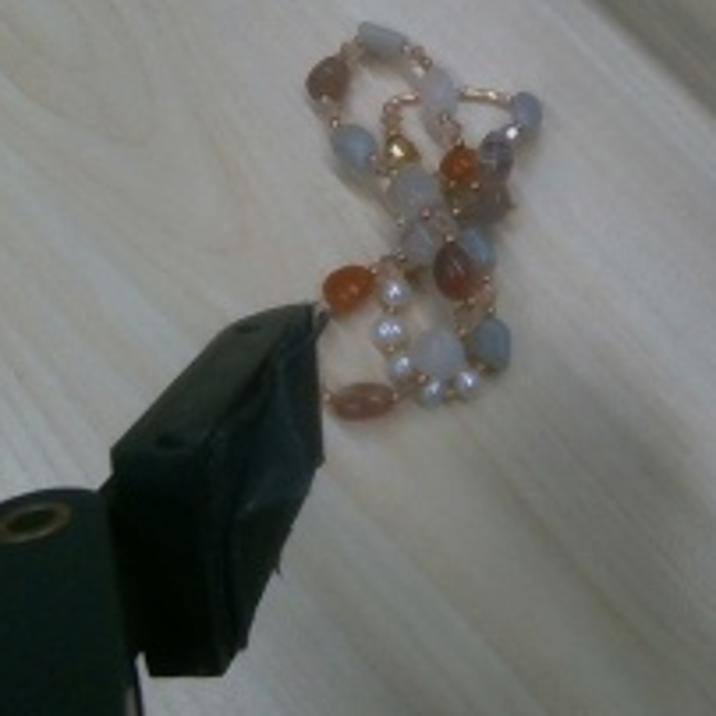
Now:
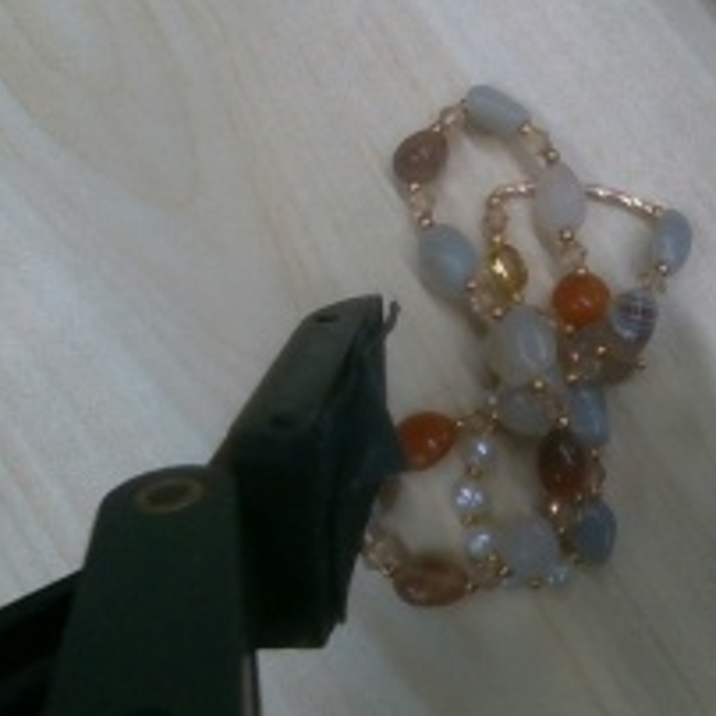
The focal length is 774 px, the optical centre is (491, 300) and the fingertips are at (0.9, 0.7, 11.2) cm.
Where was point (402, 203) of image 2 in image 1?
[316, 118]
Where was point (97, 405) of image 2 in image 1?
[81, 304]
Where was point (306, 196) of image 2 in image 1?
[241, 123]
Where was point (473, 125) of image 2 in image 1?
[367, 55]
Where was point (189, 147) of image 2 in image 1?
[148, 99]
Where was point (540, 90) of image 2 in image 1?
[417, 26]
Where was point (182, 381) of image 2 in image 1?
[150, 274]
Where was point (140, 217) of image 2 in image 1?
[112, 156]
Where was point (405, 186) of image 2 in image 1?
[317, 101]
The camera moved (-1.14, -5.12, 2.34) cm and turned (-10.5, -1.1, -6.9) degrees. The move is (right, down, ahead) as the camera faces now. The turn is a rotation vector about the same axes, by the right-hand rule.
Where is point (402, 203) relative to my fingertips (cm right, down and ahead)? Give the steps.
In image 1: (316, 118)
Lens distortion: small
Corrected for the turn = (316, 118) rotated by (10.5, 1.1, 6.9) degrees = (354, -60)
Parallax in y = -60 - 203 = -263 px
Pixels from centre = -60 - 300 = -360 px
Depth = (focal length × move down - pixels from centre × move ahead) / parallax = (774 × (-5.12) - (-360) × 2.34) / (-263) = (-3962.88 - (-842.4)) / (-263) = -3120.48 / (-263) = 11.9 cm
Right of the camera = (x - centre x) × depth / focal length = (402 - 491) × 11.9 / 774 = -1.4 cm
Down from the camera = (y - centre y) × depth / focal length = (203 - 300) × 11.9 / 774 = -1.5 cm
From the fingertips = (right, down, depth) - fingertips = (-1.4, -1.5, 11.9) - (0.9, 0.7, 11.2) = (-2.3, -2.2, 0.7) cm
Would closing now pinch that exact spot? no
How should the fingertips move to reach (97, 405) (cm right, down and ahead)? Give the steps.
In image 1: (81, 304)
Lens distortion: small
Corrected for the turn = (81, 304) rotated by (10.5, 1.1, 6.9) degrees = (102, 112)
Parallax in y = 112 - 405 = -293 px
Pixels from centre = 112 - 300 = -188 px
Depth = (focal length × move down - pixels from centre × move ahead) / parallax = (774 × (-5.12) - (-188) × 2.34) / (-293) = (-3962.88 - (-439.92)) / (-293) = -3522.96 / (-293) = 12.0 cm
Right of the camera = (x - centre x) × depth / focal length = (97 - 491) × 12.0 / 774 = -6.1 cm
Down from the camera = (y - centre y) × depth / focal length = (405 - 300) × 12.0 / 774 = 1.6 cm
From the fingertips = (right, down, depth) - fingertips = (-6.1, 1.6, 12.0) - (0.9, 0.7, 11.2) = (-7.0, 0.9, 0.8) cm
Would closing now pinch that exact spot? no
